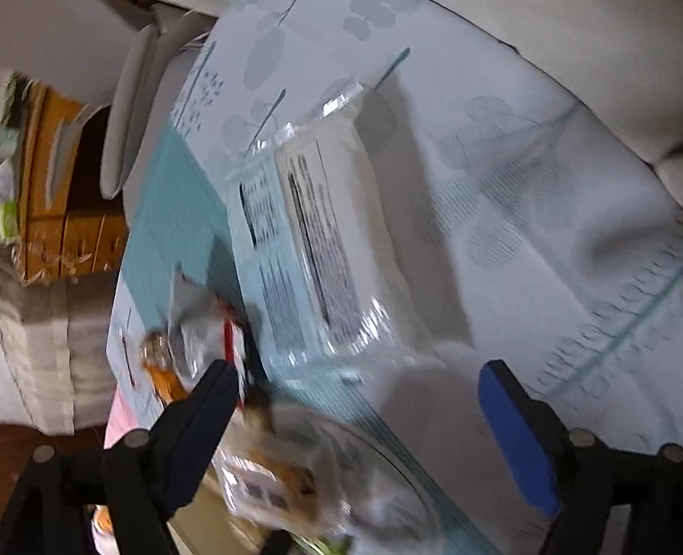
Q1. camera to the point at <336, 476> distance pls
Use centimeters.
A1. About 22.1 cm.

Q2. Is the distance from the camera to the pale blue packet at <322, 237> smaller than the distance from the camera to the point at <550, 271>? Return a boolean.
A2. False

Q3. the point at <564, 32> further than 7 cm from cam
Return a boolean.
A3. True

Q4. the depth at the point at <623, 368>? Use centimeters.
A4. About 13.2 cm.

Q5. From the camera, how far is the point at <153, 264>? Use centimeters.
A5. About 36.2 cm.

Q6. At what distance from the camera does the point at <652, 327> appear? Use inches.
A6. About 4.8 in.

